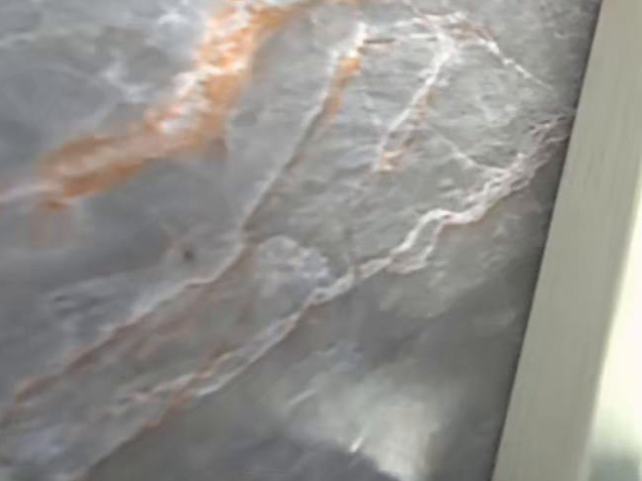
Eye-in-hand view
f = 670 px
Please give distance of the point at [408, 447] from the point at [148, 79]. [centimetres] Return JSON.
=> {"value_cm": 5.6}
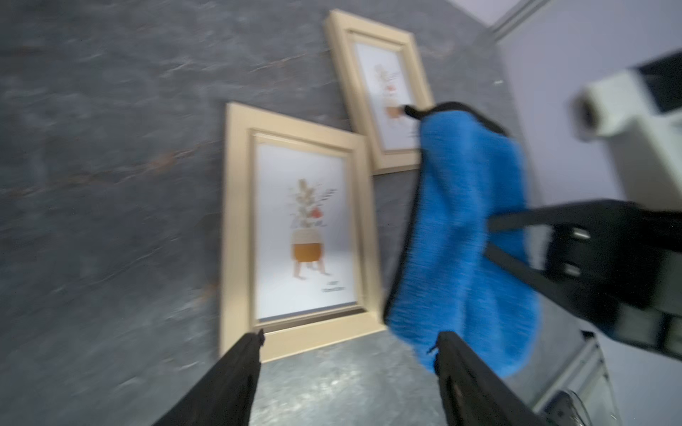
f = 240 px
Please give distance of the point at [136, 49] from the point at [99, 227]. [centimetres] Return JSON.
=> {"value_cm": 13.1}
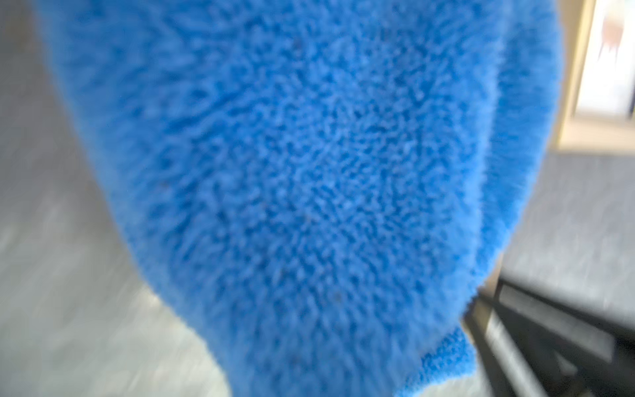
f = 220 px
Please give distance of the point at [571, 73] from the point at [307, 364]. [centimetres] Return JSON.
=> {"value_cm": 19.1}
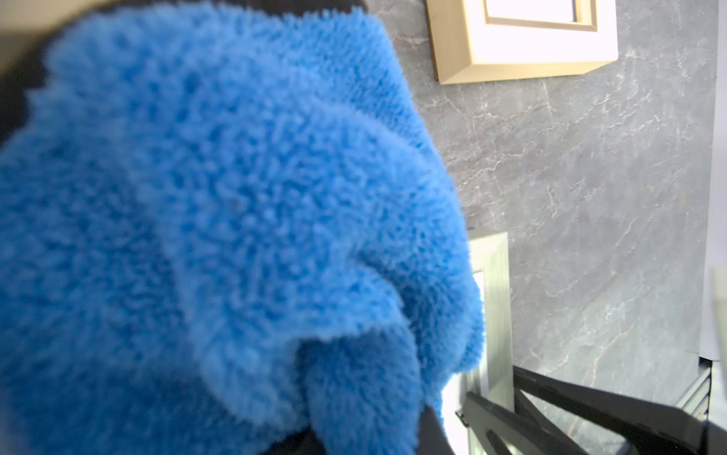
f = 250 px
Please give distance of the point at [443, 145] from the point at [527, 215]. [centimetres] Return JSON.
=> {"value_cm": 8.2}
